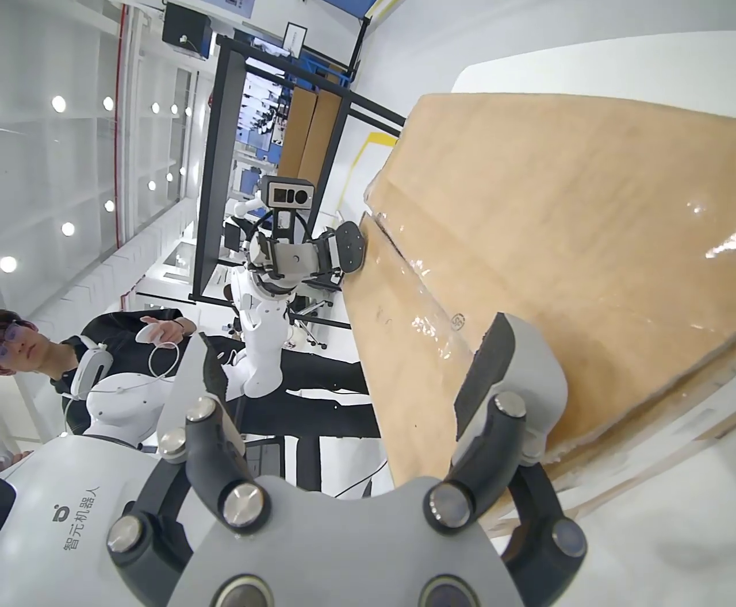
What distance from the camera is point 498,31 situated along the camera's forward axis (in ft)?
4.186

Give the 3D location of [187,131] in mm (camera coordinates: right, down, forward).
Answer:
(-3007, -3039, 4678)

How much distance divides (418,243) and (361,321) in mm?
120

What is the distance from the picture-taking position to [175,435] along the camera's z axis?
0.076 m

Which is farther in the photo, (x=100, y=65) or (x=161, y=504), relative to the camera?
(x=100, y=65)

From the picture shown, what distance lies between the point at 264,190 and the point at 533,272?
0.327 metres

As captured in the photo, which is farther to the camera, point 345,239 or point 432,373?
point 345,239

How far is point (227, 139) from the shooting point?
78.5 cm

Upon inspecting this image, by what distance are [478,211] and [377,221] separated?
0.169m

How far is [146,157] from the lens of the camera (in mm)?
4365

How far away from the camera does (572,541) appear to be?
0.060m

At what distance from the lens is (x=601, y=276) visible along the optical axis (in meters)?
0.098

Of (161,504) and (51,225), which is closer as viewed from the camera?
(161,504)

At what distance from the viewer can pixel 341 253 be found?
1.126 feet

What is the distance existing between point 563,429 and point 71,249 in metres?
5.434

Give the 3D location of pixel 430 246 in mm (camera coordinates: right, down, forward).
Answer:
(53, -44, 210)

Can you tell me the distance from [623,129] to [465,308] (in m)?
0.106

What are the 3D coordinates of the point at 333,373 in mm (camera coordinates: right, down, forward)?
(-93, 247, 1005)

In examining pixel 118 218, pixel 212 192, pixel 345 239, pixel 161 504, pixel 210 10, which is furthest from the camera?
pixel 118 218

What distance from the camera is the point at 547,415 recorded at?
0.077 m

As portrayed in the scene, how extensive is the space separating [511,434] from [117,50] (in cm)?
574.6

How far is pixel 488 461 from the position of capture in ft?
0.215

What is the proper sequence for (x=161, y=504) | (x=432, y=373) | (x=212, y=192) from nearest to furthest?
(x=161, y=504)
(x=432, y=373)
(x=212, y=192)
